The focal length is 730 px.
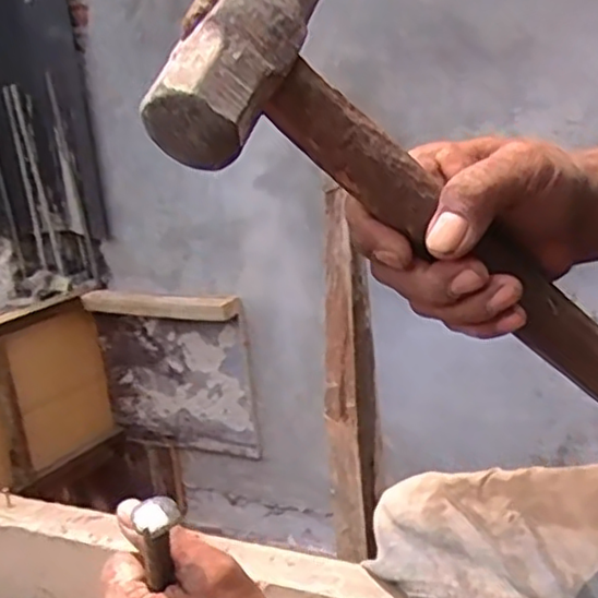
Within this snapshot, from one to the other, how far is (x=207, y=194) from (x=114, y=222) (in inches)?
10.26

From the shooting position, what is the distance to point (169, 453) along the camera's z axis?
6.083 feet

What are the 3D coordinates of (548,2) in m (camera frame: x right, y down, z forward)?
(0.402, -0.477, 1.176)

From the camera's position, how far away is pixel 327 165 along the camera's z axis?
30.6cm

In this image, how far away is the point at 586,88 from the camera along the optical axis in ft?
3.855

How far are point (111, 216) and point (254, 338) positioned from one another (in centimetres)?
44.2

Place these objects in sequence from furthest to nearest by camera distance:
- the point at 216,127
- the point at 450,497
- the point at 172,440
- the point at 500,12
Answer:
the point at 172,440 → the point at 500,12 → the point at 450,497 → the point at 216,127

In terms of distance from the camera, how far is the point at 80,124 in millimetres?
1677

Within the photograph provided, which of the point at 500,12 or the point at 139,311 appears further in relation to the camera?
the point at 139,311

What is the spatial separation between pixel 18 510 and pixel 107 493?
1121 mm

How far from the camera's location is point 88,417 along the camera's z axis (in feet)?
5.920

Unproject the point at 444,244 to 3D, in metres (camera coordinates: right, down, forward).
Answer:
(0.062, -0.023, 0.307)

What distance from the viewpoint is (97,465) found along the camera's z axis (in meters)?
1.833

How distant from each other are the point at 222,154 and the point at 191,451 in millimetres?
1627

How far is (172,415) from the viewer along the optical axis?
1793mm

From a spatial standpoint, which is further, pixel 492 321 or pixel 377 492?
pixel 377 492

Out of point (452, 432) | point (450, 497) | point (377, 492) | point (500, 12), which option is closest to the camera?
point (450, 497)

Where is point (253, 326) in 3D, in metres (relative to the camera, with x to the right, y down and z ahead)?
(-0.098, 0.062, 1.607)

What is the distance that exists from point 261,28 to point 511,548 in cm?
38.0

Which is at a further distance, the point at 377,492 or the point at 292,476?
the point at 292,476

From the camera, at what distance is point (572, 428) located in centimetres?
136.3

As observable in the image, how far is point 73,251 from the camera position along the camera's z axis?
6.399 feet

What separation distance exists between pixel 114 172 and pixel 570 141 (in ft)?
3.148
